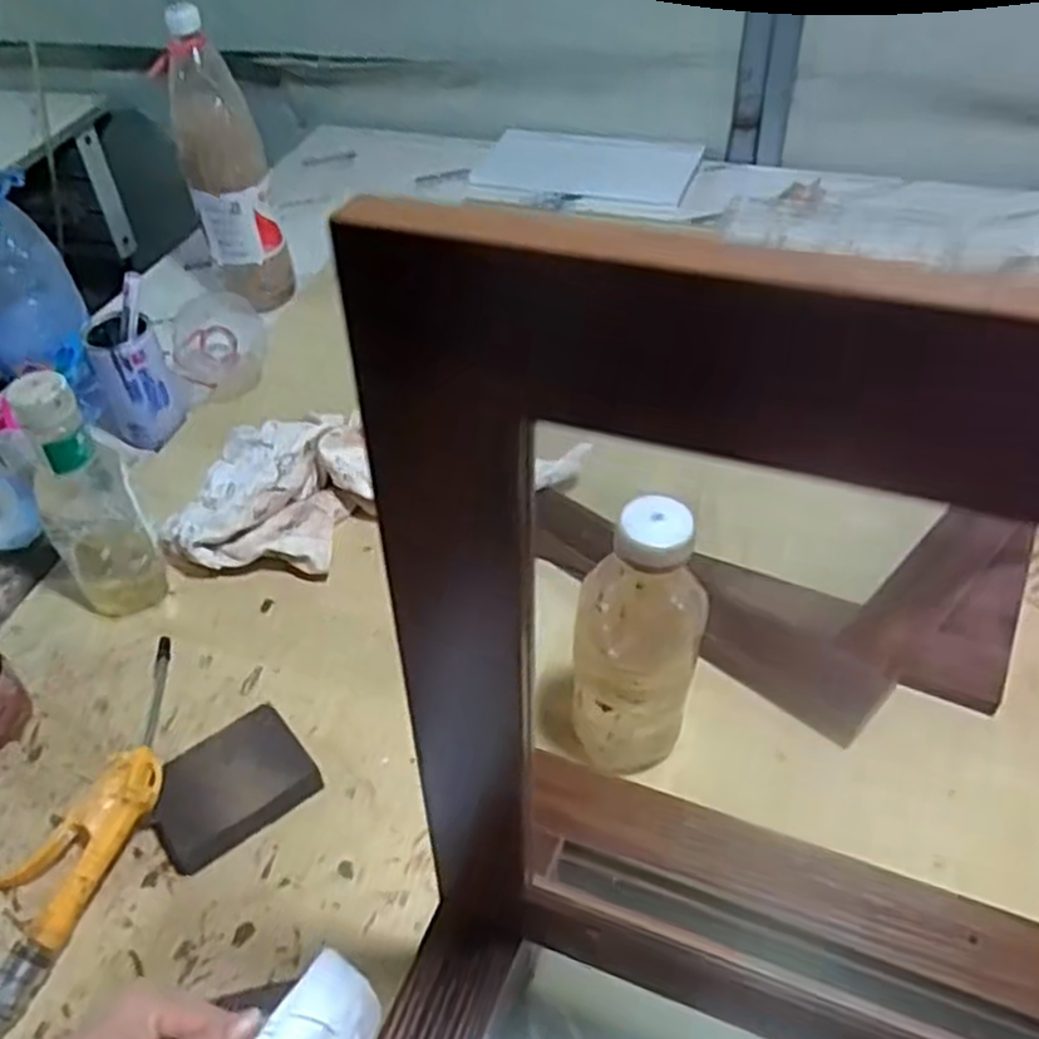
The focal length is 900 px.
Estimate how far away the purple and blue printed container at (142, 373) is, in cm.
85.8
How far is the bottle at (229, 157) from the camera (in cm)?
96.4
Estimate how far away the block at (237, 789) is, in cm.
58.2
